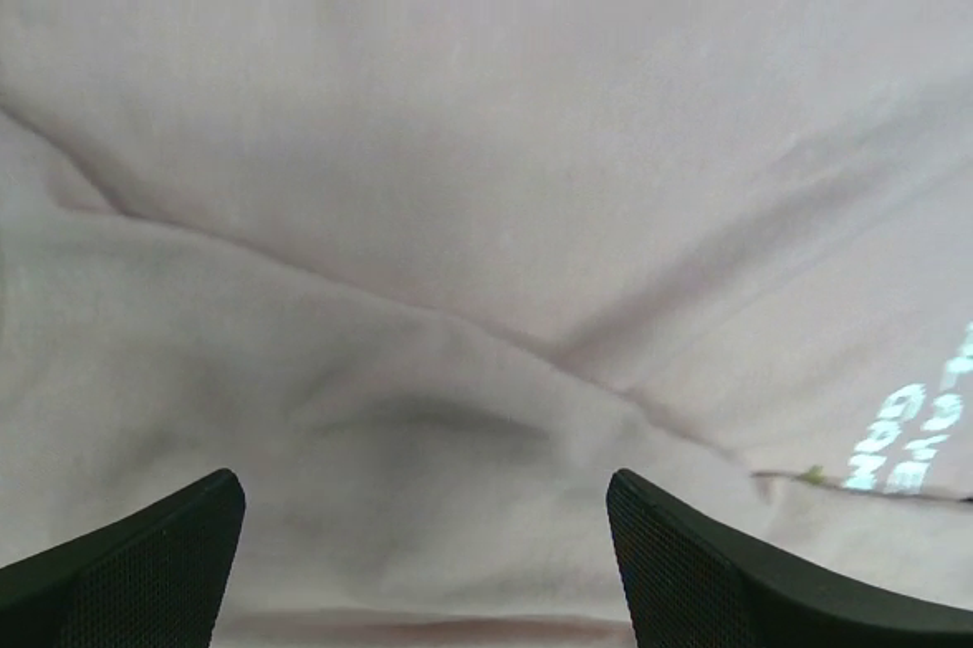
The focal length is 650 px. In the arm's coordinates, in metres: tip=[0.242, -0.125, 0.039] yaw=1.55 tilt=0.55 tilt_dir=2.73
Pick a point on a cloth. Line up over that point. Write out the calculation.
Cloth: at (422, 265)
Going straight down, the gripper lands at: (399, 435)
Error right in the image ~ 0.007 m
Error up in the image ~ 0.045 m
Image right, in the arm's axes = (cos(yaw), sin(yaw)) = (cos(1.55), sin(1.55)) = (0.021, 1.000)
Image up, in the arm's axes = (-sin(yaw), cos(yaw)) = (-1.000, 0.021)
Move = error right * image right + error up * image up = 0.007 * (0.021, 1.000) + 0.045 * (-1.000, 0.021) = (-0.045, 0.008) m
Goal = tip + move = (0.242, -0.125) + (-0.045, 0.008) = (0.197, -0.117) m
Length of the move = sqrt((-0.045)**2 + 0.008**2) = 0.046 m
Already lined up (within 0.02 m)? 0.046 >= 0.02, so no
